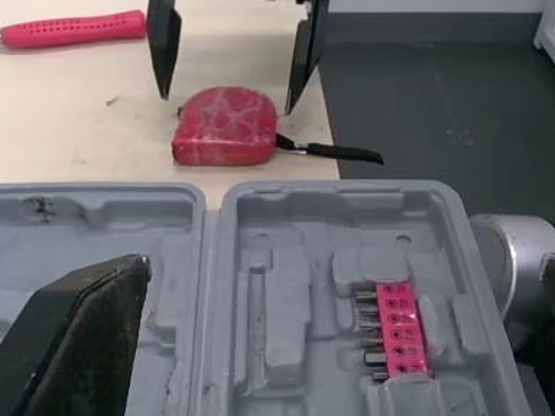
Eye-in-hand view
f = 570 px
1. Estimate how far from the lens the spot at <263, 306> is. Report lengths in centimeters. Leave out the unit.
24.6
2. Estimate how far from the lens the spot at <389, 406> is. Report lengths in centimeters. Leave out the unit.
21.2
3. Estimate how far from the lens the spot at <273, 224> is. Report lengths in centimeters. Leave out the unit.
28.3
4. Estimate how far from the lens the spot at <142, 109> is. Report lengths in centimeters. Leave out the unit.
36.6
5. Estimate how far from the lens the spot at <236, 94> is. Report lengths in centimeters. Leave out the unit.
33.8
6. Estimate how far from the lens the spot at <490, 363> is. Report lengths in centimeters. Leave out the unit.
22.3
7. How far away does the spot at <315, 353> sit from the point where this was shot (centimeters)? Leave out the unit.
23.6
